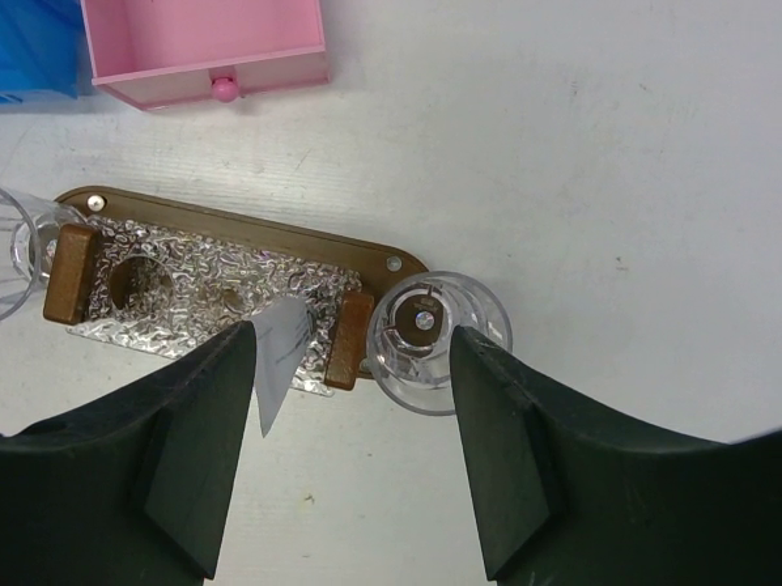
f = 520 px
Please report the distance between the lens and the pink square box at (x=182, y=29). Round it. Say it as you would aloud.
thirty-eight centimetres
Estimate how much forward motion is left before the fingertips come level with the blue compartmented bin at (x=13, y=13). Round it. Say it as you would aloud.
twenty-three centimetres
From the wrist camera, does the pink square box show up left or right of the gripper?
left
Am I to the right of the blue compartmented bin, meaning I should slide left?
yes
